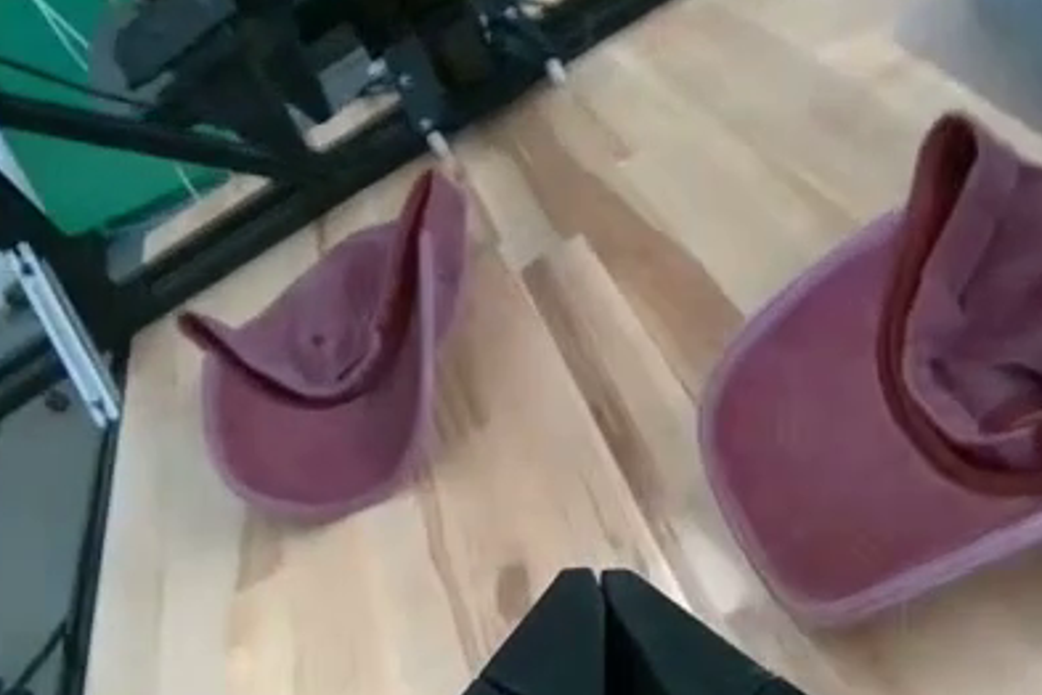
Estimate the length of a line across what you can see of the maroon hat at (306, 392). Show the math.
Real size: about 16.1 cm
Opposite edges: (211, 447), (454, 307)
Apparent size = sqrt((454 - 211)^2 + (447 - 307)^2) = 280 px
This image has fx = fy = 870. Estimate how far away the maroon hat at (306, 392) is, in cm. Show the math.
Distance from the camera = focal length * real size / apparent size = 870 * 16.1 / 280 = 50.0 cm
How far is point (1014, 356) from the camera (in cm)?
32.6
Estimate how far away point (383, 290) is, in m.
0.505
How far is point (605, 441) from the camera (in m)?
0.411
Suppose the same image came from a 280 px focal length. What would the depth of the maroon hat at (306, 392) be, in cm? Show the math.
Distance from the camera = focal length * real size / apparent size = 280 * 16.1 / 280 = 16.1 cm
